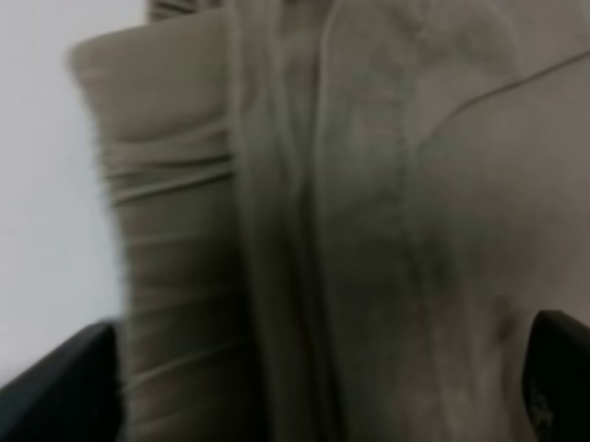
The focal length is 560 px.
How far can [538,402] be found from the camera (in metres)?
0.10

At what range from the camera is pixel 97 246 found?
4.30 inches

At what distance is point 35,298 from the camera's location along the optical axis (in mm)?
104

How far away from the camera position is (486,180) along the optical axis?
149mm

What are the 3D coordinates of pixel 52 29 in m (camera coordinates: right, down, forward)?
(-0.046, -0.036, 0.108)

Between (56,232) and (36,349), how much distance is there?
22mm

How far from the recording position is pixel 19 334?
10.2 cm

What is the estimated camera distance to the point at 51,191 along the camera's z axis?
0.348 ft

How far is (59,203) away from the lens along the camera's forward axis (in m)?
0.11

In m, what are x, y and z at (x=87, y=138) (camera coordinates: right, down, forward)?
(-0.040, -0.016, 0.110)

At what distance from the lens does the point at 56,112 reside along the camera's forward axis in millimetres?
108

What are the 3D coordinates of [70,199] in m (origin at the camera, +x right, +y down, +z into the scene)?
(-0.043, -0.004, 0.108)

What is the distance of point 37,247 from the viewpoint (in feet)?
0.34

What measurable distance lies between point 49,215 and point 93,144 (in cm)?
1.6

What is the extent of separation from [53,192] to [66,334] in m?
0.03
